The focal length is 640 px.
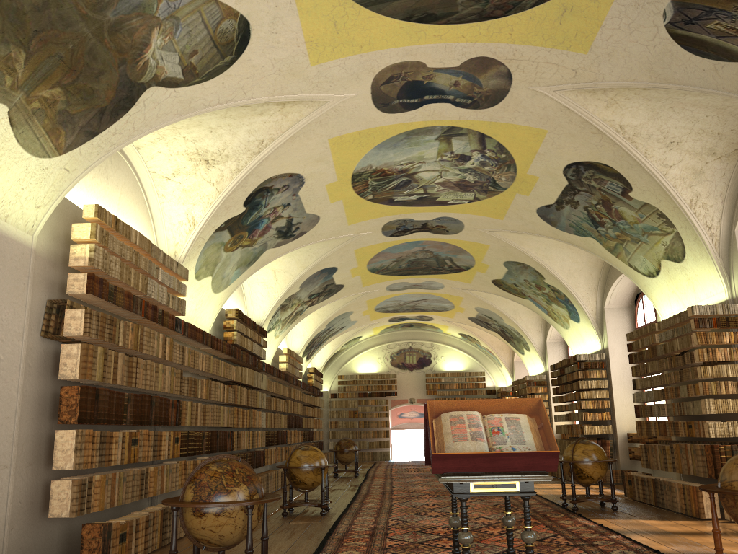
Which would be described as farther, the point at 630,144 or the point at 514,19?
the point at 630,144

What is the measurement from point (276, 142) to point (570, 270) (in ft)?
37.0

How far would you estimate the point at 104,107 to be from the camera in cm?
817

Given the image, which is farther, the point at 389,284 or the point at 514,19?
the point at 389,284

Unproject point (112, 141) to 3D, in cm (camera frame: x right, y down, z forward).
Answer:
(-351, -203, 875)

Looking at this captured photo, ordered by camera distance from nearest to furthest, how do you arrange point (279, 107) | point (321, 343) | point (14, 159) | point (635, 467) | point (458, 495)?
point (458, 495), point (14, 159), point (279, 107), point (635, 467), point (321, 343)

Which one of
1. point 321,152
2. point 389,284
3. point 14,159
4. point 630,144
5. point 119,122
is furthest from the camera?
point 389,284

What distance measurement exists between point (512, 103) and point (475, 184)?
3.95 metres

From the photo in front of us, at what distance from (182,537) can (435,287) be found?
57.8 ft

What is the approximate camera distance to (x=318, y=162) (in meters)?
13.2

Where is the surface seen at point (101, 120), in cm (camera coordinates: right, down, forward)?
(-348, -219, 830)

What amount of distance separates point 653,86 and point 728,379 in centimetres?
607

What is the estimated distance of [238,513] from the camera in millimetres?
6634

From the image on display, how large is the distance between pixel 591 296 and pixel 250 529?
1585cm

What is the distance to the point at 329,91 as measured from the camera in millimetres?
10741

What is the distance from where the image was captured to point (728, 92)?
9201 millimetres

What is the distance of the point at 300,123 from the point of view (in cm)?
1146

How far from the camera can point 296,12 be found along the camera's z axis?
8613 mm

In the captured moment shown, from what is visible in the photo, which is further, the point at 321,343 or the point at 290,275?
the point at 321,343

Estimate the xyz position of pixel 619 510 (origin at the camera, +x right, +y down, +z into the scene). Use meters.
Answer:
(5.02, 4.42, 12.81)

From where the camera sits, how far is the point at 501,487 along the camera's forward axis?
254 inches

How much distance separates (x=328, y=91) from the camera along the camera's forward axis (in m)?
10.7

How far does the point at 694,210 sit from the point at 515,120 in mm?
3850
